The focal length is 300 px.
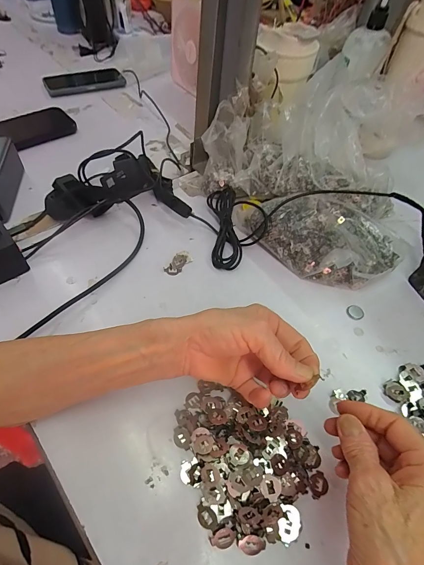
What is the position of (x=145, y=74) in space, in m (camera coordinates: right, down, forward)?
(-0.160, -0.469, 0.766)

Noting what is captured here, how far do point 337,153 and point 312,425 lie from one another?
0.35m

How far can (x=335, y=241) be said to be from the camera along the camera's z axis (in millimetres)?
393

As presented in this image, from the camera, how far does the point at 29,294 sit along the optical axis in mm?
338

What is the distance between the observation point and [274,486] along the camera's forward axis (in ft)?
0.73

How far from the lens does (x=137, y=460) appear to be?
0.778 feet

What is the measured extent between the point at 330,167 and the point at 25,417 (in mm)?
453

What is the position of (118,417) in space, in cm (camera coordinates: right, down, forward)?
(-8.9, 12.9, 26.0)

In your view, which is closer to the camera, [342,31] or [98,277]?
[98,277]

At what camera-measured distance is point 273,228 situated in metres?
0.40

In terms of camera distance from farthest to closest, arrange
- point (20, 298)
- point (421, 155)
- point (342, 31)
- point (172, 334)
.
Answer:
point (342, 31) > point (421, 155) > point (20, 298) > point (172, 334)

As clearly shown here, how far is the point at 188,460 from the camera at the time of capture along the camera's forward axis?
9.44 inches

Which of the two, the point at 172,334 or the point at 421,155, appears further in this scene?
the point at 421,155

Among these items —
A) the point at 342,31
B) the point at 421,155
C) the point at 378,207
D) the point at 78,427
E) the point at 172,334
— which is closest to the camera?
the point at 172,334

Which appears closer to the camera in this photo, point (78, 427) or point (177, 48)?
point (78, 427)

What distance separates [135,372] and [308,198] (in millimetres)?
306

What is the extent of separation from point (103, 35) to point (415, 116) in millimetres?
756

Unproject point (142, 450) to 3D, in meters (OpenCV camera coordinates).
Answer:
(-0.063, 0.152, 0.243)

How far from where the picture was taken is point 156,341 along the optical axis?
0.750ft

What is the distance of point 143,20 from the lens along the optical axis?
102.9 cm

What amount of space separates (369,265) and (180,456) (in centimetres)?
31.5

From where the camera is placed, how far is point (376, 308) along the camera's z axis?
15.01 inches

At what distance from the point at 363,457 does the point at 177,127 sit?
0.62 metres
